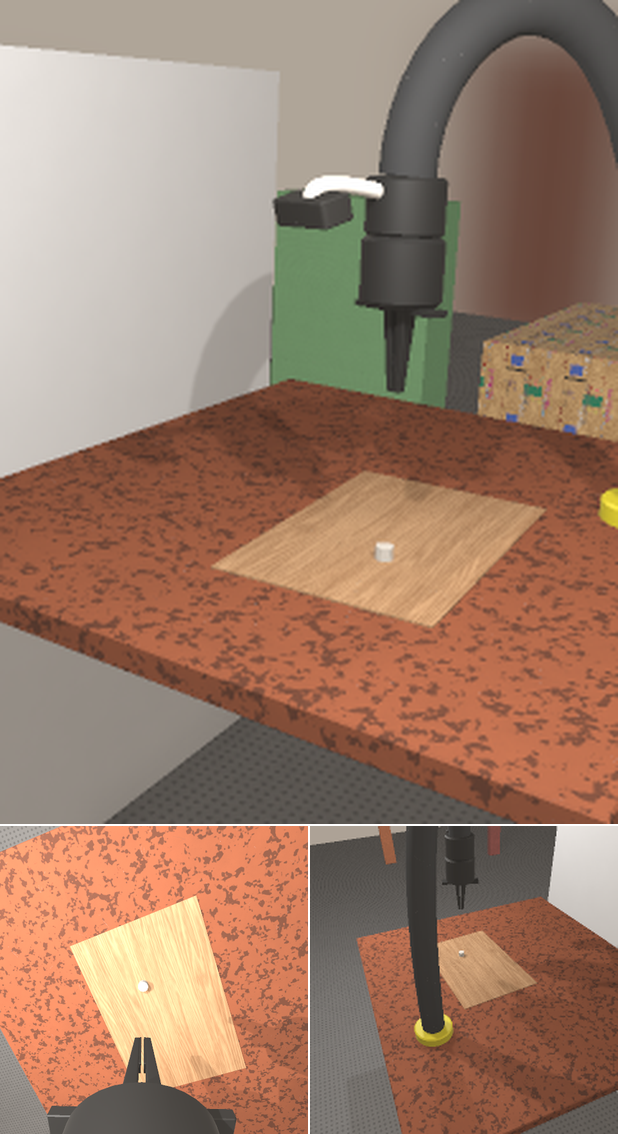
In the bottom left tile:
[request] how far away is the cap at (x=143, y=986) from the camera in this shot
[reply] 32.2 cm
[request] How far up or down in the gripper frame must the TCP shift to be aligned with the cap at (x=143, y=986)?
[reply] 0.5 cm up
